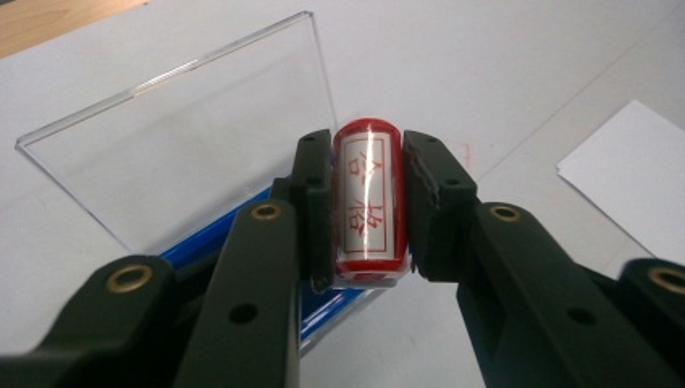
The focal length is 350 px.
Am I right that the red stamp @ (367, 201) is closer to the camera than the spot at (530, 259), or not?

no

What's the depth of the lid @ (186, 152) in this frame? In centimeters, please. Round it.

I'd say 24 cm.

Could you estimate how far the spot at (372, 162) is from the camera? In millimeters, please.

About 105 mm.

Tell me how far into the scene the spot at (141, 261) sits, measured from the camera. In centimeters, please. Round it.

Around 7 cm.

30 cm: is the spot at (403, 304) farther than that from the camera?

no

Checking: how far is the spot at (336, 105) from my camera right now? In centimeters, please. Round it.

The camera is 26 cm from the spot at (336, 105).

